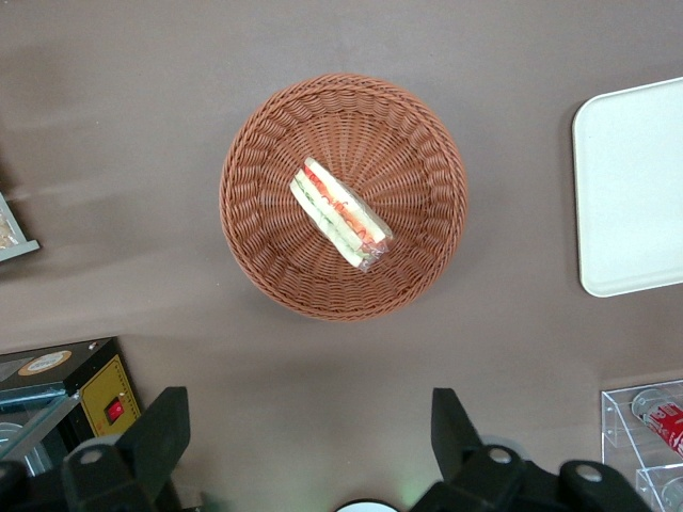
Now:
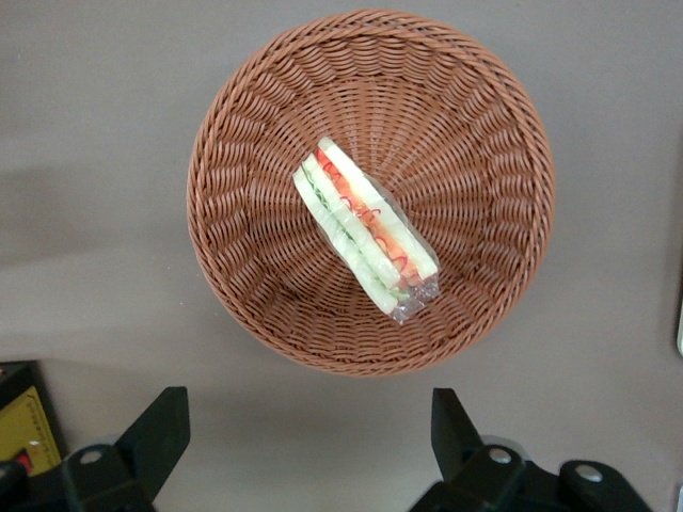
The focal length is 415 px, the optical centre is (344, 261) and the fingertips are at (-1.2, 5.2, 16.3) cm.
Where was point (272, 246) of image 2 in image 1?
[280, 236]
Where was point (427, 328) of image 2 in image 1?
[394, 283]
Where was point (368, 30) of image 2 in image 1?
[329, 87]
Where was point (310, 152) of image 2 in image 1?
[299, 167]
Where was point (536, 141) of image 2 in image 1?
[448, 147]
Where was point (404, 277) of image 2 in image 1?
[364, 243]
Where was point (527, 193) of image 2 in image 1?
[449, 182]
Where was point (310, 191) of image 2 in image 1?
[301, 194]
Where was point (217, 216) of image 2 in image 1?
[240, 217]
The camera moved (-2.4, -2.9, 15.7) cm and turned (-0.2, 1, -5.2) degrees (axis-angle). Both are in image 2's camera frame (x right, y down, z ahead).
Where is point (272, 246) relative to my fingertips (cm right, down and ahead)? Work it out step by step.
Match in image 1: (280, 236)
Lens distortion: small
Corrected for the turn = (280, 236) rotated by (0.2, -1, 5.2) degrees = (275, 228)
Parallax in y = 228 - 246 = -18 px
Pixels from centre = 228 - 261 = -33 px
Depth = (focal length * move down - pixels from centre * move ahead) / parallax = (415 * (-2.9) - (-33) * 15.7) / (-18) = (-1203.5 - (-518.1)) / (-18) = -685.4 / (-18) = 38.1 cm
Right of the camera = (x - centre x) * depth / focal length = (272 - 344) * 38.1 / 415 = -6.6 cm
Down from the camera = (y - centre y) * depth / focal length = (246 - 261) * 38.1 / 415 = -1.4 cm
From the fingertips = (right, down, depth) - fingertips = (-6.6, -1.4, 38.1) - (-1.2, 5.2, 16.3) = (-5.4, -6.6, 21.8) cm
If I closed now, would that point be between the fingertips? no
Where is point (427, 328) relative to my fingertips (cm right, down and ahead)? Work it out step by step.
Match in image 1: (394, 283)
Lens distortion: small
Corrected for the turn = (394, 283) rotated by (0.2, -1, 5.2) degrees = (385, 286)
Parallax in x = 385 - 427 = -42 px
Pixels from centre = 385 - 344 = 41 px
Depth = (focal length * move right - pixels from centre * move ahead) / parallax = (415 * (-2.4) - 41 * 15.7) / (-42) = (-996 - 643.7) / (-42) = -1639.7 / (-42) = 39.0 cm
Right of the camera = (x - centre x) * depth / focal length = (427 - 344) * 39.0 / 415 = 7.8 cm
Down from the camera = (y - centre y) * depth / focal length = (328 - 261) * 39.0 / 415 = 6.3 cm
From the fingertips = (right, down, depth) - fingertips = (7.8, 6.3, 39.0) - (-1.2, 5.2, 16.3) = (9.0, 1.1, 22.7) cm
If I closed now, would that point be between the fingertips? no
